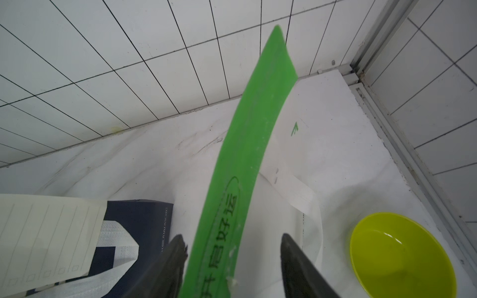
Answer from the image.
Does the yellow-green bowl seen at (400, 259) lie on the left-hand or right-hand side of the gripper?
In the photo, the yellow-green bowl seen at (400, 259) is found to the right of the gripper.
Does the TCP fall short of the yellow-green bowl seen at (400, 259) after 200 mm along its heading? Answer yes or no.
No.
